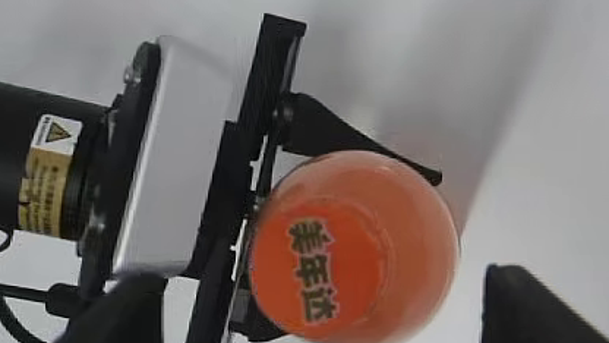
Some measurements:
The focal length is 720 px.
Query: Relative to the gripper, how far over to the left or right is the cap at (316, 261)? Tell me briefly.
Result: My estimate is 0.1 cm left.
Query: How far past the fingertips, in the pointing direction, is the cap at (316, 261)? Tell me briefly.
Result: It's 3.0 cm.
